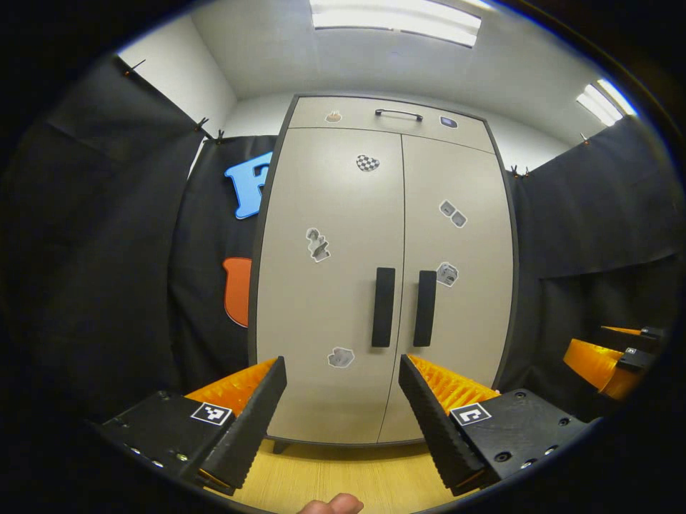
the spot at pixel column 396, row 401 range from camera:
336 mm
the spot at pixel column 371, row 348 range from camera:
350 mm
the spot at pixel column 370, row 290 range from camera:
361 mm
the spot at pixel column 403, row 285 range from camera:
360 mm
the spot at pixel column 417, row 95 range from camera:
1226 mm
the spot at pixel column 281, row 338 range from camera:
352 mm
